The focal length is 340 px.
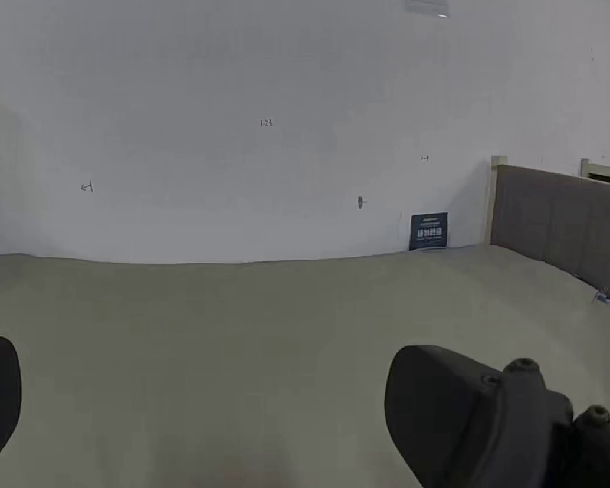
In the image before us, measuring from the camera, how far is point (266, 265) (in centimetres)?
110.1

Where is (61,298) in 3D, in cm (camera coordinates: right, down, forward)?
(-62.3, 17.2, 71.5)

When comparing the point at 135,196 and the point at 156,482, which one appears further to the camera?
the point at 135,196

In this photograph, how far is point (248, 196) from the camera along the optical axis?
111.0 centimetres

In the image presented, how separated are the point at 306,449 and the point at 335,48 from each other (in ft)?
3.697

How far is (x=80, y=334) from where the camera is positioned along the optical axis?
23.57 inches

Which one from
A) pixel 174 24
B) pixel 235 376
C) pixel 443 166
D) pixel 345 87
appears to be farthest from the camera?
pixel 443 166

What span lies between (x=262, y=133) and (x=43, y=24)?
0.918 m

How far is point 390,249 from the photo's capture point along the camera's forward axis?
4.257 ft

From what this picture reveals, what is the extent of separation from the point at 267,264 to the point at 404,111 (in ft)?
2.412

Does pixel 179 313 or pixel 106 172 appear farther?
pixel 106 172

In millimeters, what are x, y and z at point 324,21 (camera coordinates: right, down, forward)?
(113, -749, 992)

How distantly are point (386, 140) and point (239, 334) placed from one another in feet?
2.789

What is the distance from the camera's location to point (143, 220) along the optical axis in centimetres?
105.1

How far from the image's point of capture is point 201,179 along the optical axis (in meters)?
1.056

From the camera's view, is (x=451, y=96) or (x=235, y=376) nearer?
(x=235, y=376)

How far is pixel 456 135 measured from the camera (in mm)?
1230

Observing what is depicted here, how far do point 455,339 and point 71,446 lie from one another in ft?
2.384

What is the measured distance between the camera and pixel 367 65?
1072 millimetres

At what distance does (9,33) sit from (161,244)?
1.033 metres

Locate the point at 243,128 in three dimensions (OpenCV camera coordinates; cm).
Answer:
(-19.3, -37.7, 103.8)

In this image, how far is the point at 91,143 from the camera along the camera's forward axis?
928mm

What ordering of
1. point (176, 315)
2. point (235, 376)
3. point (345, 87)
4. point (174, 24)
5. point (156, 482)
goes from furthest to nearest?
point (345, 87) → point (174, 24) → point (176, 315) → point (235, 376) → point (156, 482)
